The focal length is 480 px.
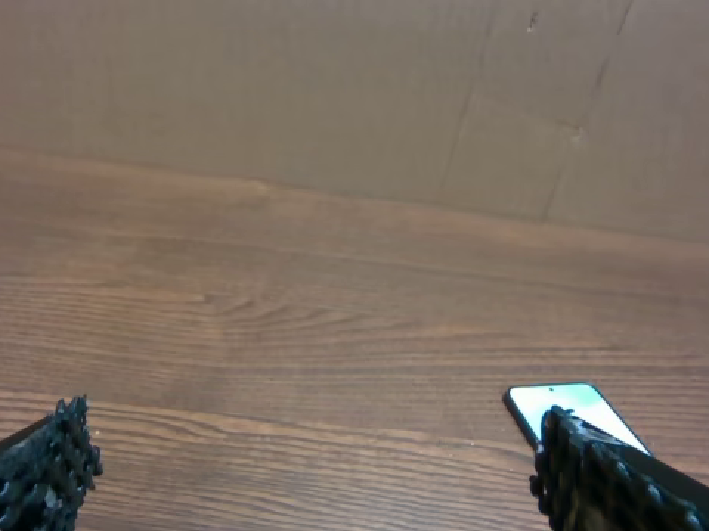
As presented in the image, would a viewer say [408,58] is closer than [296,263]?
No

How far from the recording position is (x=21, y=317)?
336 millimetres

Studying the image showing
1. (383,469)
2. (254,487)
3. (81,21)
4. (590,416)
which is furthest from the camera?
(81,21)

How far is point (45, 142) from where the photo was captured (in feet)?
1.891

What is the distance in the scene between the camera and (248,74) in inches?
21.80

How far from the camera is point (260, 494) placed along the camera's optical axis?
0.855 feet

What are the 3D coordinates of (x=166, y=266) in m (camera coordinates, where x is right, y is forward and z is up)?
(-0.171, 0.423, -0.001)

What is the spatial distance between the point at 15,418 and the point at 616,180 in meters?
0.682

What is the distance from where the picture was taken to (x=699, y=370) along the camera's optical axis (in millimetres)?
435

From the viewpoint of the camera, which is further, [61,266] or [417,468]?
[61,266]

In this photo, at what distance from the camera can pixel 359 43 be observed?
545mm

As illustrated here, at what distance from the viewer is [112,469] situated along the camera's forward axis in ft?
0.837

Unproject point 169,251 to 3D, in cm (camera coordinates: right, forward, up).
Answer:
(-17.6, 44.2, 1.3)

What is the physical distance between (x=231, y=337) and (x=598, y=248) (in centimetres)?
47.7

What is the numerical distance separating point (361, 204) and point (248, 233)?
16.9cm

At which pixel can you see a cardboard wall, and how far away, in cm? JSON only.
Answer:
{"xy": [290, 89], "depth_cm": 56.4}

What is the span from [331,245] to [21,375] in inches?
11.86

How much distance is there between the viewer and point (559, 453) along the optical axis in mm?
92
